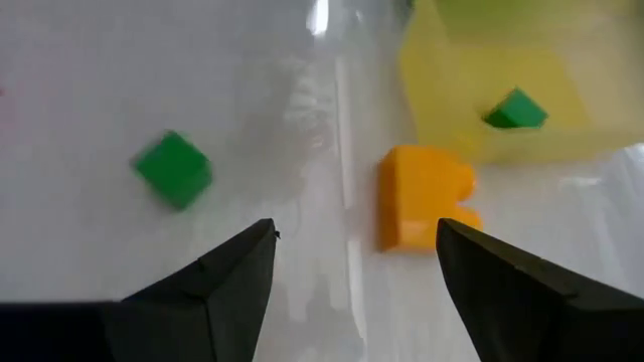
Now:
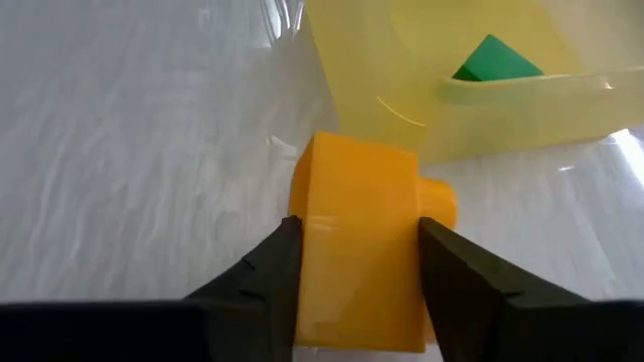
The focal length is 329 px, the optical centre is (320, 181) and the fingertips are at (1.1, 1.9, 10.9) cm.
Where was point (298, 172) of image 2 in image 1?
[382, 173]
